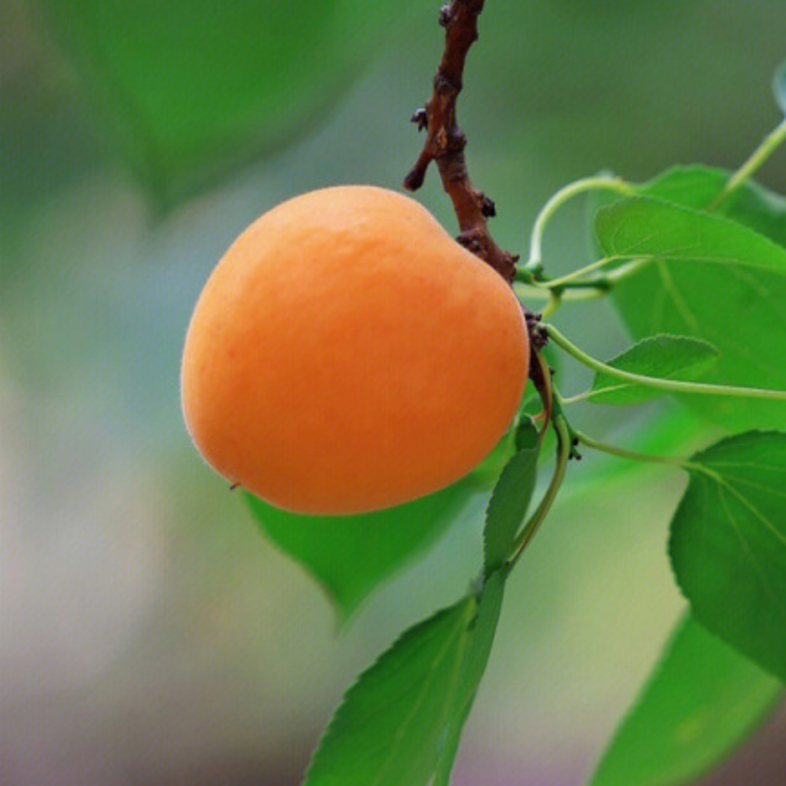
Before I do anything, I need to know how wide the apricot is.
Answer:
4.3 centimeters
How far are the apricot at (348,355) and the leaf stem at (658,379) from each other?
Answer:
4.1 centimeters
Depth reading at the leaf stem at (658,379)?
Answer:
30.4 centimeters
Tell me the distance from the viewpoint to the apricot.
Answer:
29.2 centimeters
